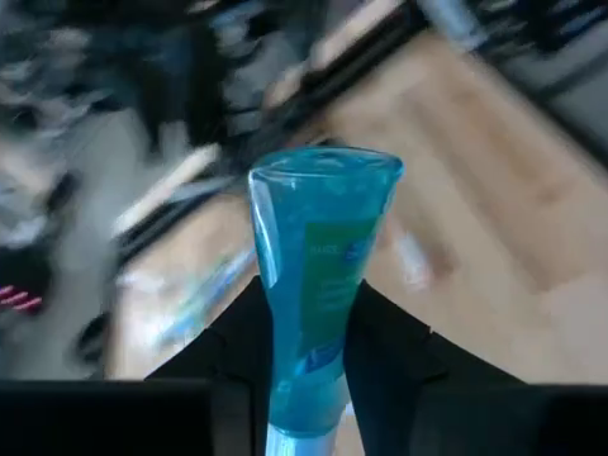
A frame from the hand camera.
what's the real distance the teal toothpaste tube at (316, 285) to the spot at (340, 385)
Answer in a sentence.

They're about 3.4 cm apart.

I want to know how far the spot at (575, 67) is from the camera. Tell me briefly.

Maybe 48.5 cm.

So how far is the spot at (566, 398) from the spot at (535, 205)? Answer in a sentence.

My estimate is 41.1 cm.

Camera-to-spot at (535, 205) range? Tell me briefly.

Roughly 40.0 cm.

